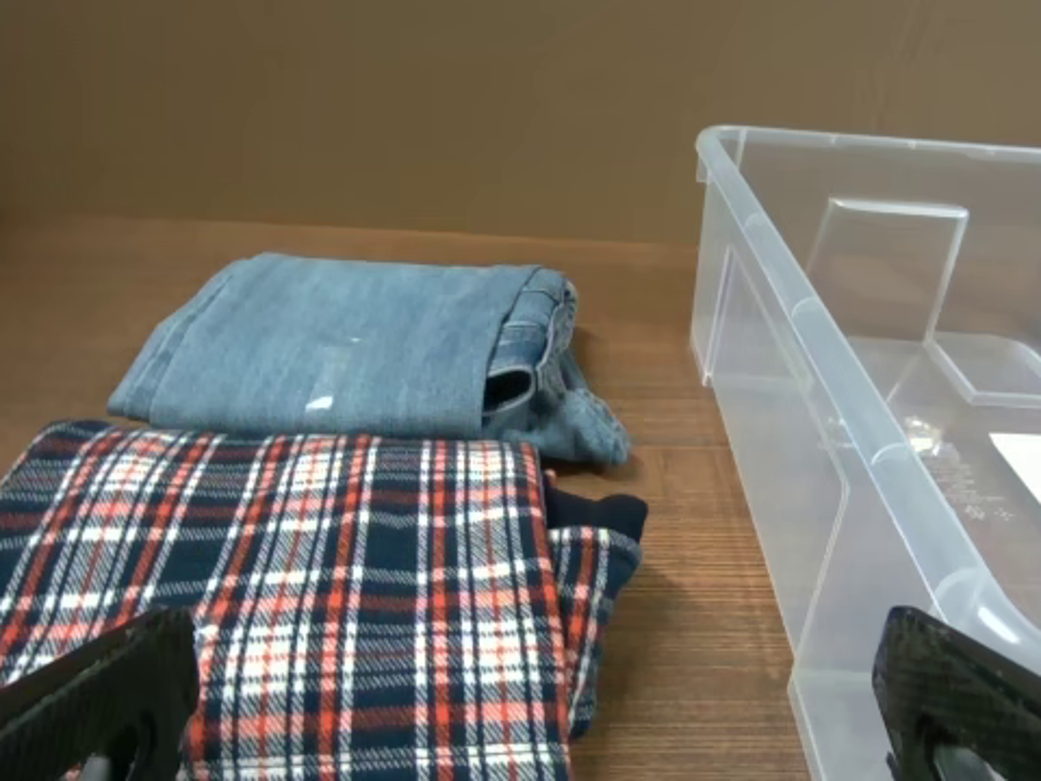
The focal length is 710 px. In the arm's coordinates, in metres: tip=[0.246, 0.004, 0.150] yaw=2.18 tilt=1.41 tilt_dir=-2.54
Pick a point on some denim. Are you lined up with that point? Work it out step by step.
Denim: pixel (311, 346)
Spot straight below the gripper: below the picture
Gap right in the picture ≈ -0.115 m
Gap up in the picture ≈ 0.257 m
Picture right, in the arm's axes = (cos(yaw), sin(yaw)) = (cos(2.18), sin(2.18)) = (-0.572, 0.820)
Picture up, in the arm's axes = (-sin(yaw), cos(yaw)) = (-0.820, -0.572)
Move = gap right × picture right + gap up × picture up = -0.115 × (-0.572, 0.820) + 0.257 × (-0.820, -0.572) = (-0.145, -0.241) m
Goal = tip + move = (0.246, 0.004) + (-0.145, -0.241) = (0.101, -0.237) m
Length of the move = √((-0.145)² + (-0.241)²) = 0.281 m
Lined up (within 0.02 m)? 0.281 ≥ 0.02, so no
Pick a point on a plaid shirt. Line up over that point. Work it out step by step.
Plaid shirt: pixel (358, 556)
Spot straight below the gripper: below the picture
Gap right in the picture ≈ -0.058 m
Gap up in the picture ≈ 0.114 m
Picture right, in the arm's axes = (cos(yaw), sin(yaw)) = (cos(2.18), sin(2.18)) = (-0.572, 0.820)
Picture up, in the arm's axes = (-sin(yaw), cos(yaw)) = (-0.820, -0.572)
Move = gap right × picture right + gap up × picture up = -0.058 × (-0.572, 0.820) + 0.114 × (-0.820, -0.572) = (-0.060, -0.113) m
Goal = tip + move = (0.246, 0.004) + (-0.060, -0.113) = (0.186, -0.109) m
Length of the move = √((-0.060)² + (-0.113)²) = 0.128 m
Lined up already (within 0.02 m)? 0.128 ≥ 0.02, so no
